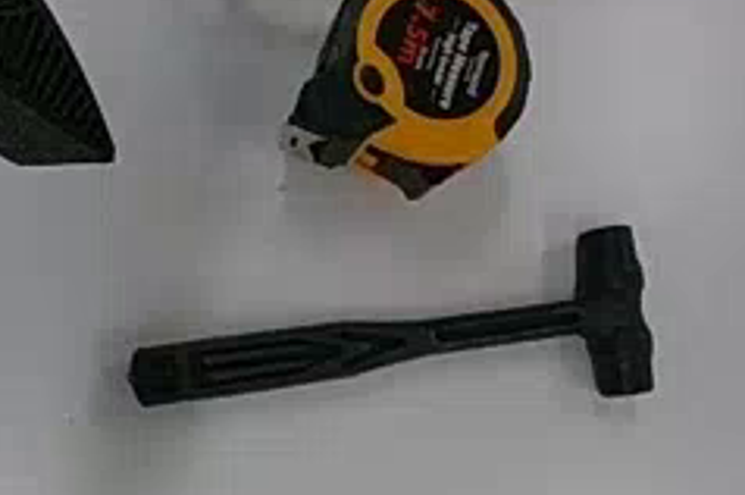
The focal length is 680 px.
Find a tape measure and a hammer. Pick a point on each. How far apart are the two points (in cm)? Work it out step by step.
Tape measure: pixel (411, 95), depth ≈ 23.0 cm
Hammer: pixel (220, 368), depth ≈ 23.5 cm
Gap across the image ≈ 11.3 cm
Depth gap = 23.5 - 23.0 = 0.5 cm
Straight-line distance = sqrt(gap across the image^2 + depth gap^2) = sqrt(11.3^2 + 0.5^2) = 11.3 cm
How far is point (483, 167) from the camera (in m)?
0.28
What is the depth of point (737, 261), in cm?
32.1
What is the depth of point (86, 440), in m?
0.23
